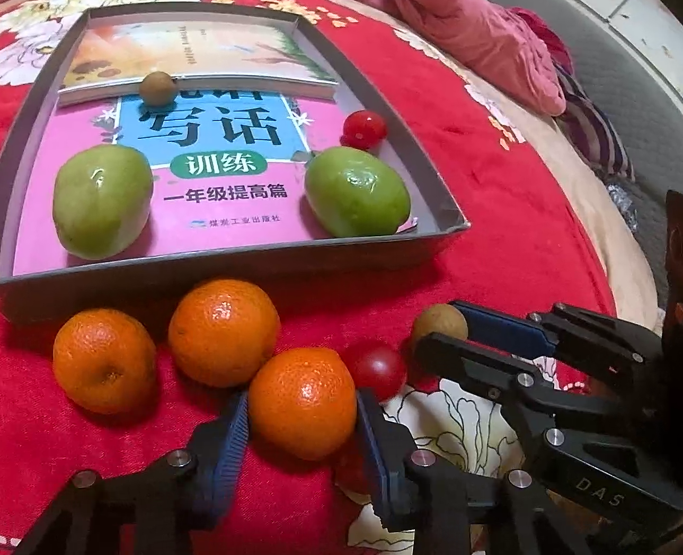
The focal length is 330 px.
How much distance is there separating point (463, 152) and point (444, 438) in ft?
0.850

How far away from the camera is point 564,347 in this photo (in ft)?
0.449

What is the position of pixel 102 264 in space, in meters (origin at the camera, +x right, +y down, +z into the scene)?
(-0.070, -0.006, 0.078)

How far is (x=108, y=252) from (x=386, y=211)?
0.369ft

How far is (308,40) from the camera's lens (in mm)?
260

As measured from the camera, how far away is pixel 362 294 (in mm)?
164

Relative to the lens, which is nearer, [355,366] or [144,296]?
[144,296]

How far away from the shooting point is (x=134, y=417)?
0.311 ft

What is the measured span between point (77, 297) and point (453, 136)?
327mm

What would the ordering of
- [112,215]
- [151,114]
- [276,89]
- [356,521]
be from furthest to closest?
[276,89] > [151,114] > [356,521] > [112,215]

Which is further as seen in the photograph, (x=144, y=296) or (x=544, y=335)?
(x=544, y=335)

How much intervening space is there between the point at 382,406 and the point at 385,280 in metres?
0.066

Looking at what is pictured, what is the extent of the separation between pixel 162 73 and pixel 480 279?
238mm

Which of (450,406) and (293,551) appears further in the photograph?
(450,406)

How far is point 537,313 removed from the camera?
145 millimetres

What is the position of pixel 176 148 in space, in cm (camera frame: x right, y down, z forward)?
(-8.5, -7.2, 14.9)

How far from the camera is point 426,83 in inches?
13.05

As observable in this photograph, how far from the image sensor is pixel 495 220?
0.843ft

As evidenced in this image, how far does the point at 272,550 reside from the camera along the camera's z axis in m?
0.093

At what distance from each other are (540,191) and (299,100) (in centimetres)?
29.7

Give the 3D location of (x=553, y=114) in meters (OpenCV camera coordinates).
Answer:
(0.604, -0.470, 0.690)

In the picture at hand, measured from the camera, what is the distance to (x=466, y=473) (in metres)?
0.072

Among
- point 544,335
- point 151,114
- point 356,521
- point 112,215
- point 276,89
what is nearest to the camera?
point 112,215
